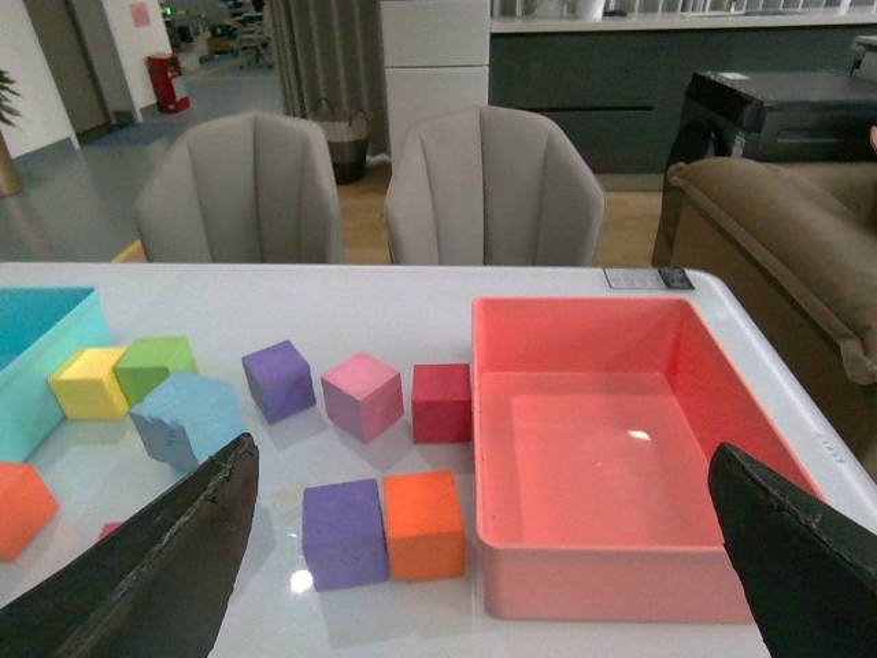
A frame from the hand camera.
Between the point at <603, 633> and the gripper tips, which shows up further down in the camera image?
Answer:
The point at <603, 633>.
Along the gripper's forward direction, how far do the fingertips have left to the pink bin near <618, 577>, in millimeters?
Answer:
162 mm.
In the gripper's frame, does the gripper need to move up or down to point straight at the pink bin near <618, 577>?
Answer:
Down.
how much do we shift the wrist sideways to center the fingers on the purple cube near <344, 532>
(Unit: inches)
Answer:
3.2 in left.
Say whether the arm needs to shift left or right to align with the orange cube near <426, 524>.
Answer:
Left.
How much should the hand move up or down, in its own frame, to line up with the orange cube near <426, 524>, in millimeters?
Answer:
263 mm down.
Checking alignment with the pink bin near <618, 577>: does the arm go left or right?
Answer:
Right.
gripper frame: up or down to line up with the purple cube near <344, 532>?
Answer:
Down.
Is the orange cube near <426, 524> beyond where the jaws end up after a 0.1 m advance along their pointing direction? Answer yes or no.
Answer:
Yes.
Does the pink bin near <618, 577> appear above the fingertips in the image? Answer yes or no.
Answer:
No.
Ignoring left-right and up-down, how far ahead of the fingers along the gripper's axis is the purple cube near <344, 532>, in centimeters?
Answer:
20.7 cm.
